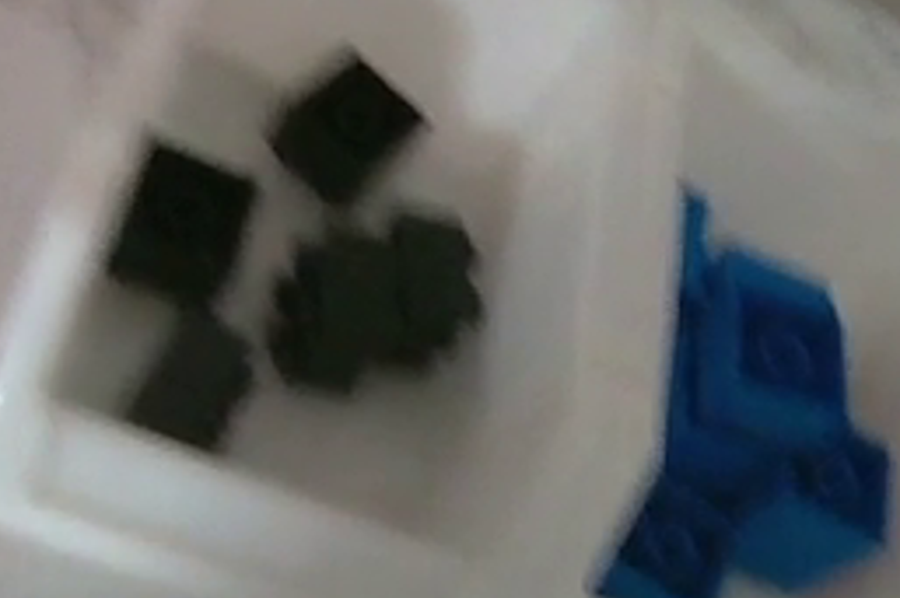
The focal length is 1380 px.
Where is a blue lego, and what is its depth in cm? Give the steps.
Location: (817, 515)
Edge pixels: (732, 560), (886, 476)
Size in pixels = √((886 - 732)² + (560 - 476)²) = 175 px
Physical size ≈ 4.5 cm
Distance from the camera = focal length × physical size / size in pixels = 1380 × 4.5 / 175 = 35.5 cm
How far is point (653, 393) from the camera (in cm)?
29.5
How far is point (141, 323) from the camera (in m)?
0.34
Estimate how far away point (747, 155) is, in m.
0.39
